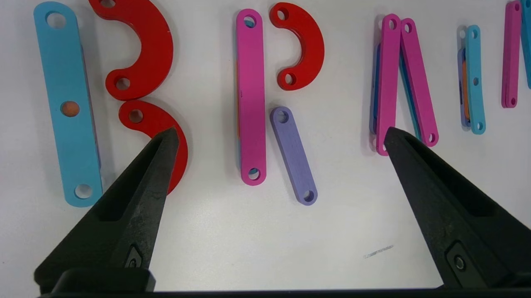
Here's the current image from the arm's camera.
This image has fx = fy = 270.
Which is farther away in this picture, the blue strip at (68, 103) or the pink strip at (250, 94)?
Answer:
The pink strip is the farther one.
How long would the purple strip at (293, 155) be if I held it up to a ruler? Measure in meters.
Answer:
I'd put the purple strip at (293, 155) at 0.088 m.
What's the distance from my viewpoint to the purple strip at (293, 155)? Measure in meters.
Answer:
I'd estimate 0.220 m.
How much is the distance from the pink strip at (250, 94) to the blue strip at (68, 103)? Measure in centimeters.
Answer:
Around 11.5 cm.
